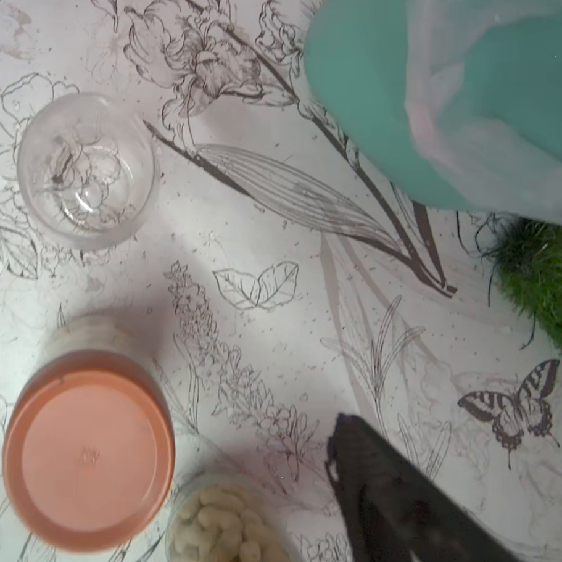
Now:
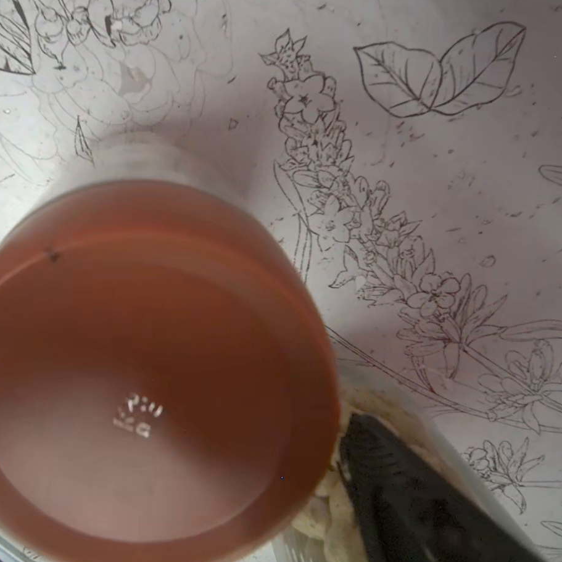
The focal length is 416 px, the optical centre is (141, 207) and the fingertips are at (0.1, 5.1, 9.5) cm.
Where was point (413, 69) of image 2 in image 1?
[244, 283]
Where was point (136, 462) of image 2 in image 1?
[88, 486]
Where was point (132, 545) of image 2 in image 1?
[83, 532]
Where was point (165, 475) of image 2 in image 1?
[100, 492]
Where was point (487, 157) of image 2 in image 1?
[291, 332]
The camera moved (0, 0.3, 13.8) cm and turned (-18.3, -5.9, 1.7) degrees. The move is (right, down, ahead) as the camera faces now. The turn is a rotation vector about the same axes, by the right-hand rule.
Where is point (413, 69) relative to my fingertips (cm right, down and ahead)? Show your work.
Match in image 1: (244, 283)
Lens distortion: small
Corrected for the turn = (244, 283) rotated by (18.3, 5.9, -1.7) degrees = (291, 145)
Shift in x = 291 − 413 = -122 px
Pixels from centre = 291 − 141 = 150 px
Depth = (focal length × move right − pixels from centre × move ahead) / shift = (416 × 0 − 150 × 13.8) / (-122) = (0 − 2070) / (-122) = -2070 / (-122) = 17.0 cm
Right of the camera ≈ 11.1 cm
Down from the camera ≈ -5.3 cm
From the fingertips = (right, down, depth) − fingertips = (11.1, -5.3, 17.0) − (0.1, 5.1, 9.5) = (11.0, -10.4, 7.5) cm
Between the fingers? no
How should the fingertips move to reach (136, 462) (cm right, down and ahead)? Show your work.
Match in image 1: (88, 486)
Lens distortion: small, but non-square pixels can throw off triangulation
Depth ≈ 8.7 cm
Right of the camera ≈ -0.1 cm
Down from the camera ≈ 5.0 cm
From the fingertips = (right, down, depth) − fingertips = (-0.1, 5.0, 8.7) − (0.1, 5.1, 9.5) = (-0.2, -0.1, -0.8) cm
Between the fingers? yes
